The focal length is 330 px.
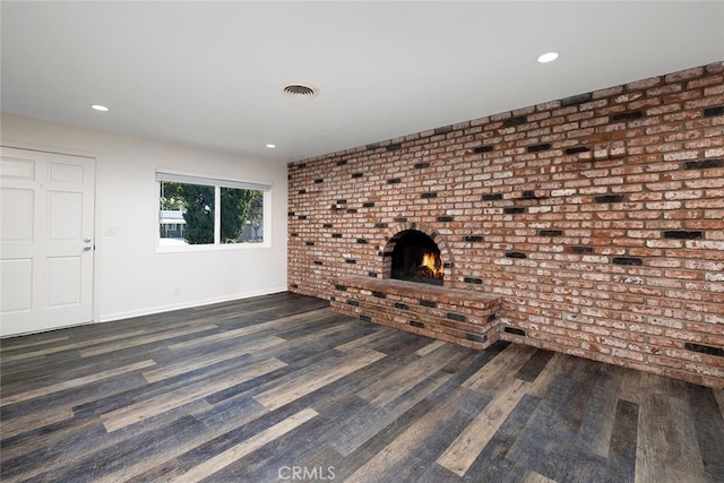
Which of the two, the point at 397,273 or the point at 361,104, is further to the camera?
the point at 397,273

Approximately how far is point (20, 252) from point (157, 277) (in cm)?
133

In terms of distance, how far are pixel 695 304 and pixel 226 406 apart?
338 cm

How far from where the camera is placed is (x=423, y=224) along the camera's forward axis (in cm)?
397

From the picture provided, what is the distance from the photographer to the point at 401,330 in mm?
3643

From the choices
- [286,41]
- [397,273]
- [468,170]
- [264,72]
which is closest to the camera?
[286,41]

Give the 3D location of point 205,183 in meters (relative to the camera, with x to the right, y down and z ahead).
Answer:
(-2.32, -0.85, 4.84)

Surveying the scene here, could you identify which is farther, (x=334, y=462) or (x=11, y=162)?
(x=11, y=162)

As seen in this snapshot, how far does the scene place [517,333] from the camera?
127 inches

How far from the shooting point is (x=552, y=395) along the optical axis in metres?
2.23

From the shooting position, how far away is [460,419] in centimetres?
195

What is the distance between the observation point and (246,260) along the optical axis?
5.29 meters

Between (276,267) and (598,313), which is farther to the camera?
(276,267)

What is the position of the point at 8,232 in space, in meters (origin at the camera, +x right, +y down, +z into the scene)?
(-3.64, -0.09, 3.36)

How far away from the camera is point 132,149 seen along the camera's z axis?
414 centimetres

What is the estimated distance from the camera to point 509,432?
1.83m

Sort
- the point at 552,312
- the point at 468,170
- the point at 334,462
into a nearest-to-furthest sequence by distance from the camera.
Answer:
1. the point at 334,462
2. the point at 552,312
3. the point at 468,170

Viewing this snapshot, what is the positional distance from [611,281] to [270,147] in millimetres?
4236

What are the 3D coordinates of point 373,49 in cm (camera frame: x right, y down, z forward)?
(8, -126, 214)

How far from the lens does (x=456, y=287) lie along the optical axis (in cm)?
367

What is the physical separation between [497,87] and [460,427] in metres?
2.56

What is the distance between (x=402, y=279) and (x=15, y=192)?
4420mm

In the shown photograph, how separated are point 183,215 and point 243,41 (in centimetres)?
338
